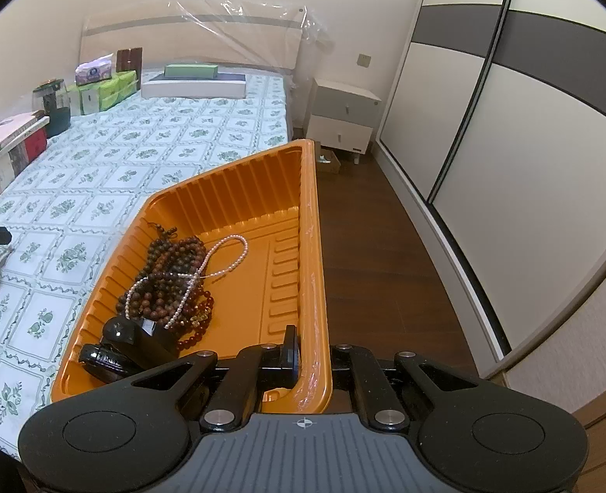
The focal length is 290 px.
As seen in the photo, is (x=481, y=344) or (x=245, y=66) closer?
(x=481, y=344)

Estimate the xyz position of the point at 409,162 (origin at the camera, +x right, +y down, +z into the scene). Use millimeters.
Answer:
(618, -500, 1577)

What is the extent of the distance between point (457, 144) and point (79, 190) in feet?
4.53

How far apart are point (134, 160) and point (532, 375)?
1.22 meters

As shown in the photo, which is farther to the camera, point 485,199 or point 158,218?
point 485,199

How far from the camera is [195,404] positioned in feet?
0.21

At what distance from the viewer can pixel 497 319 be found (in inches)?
34.07

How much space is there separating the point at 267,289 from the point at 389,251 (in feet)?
3.67

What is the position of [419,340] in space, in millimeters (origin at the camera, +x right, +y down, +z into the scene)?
(413, 326, 930)

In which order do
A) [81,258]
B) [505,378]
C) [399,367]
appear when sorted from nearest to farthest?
[399,367], [81,258], [505,378]

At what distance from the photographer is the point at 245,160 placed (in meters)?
0.29

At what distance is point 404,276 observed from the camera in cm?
115.8

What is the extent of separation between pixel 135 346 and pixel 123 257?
0.428ft

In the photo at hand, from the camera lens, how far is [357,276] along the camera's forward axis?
3.645 ft

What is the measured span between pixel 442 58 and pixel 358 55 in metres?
0.65

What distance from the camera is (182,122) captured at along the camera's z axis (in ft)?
2.07

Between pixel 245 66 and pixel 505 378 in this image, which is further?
pixel 245 66

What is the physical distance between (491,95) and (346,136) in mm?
948

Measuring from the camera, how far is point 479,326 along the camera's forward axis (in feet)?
2.93

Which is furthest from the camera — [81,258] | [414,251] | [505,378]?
[414,251]

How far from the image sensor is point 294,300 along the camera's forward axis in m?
0.20

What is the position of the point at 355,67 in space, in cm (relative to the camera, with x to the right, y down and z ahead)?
(35.2, -123.2, 170.6)

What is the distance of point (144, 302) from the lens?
21.8 centimetres
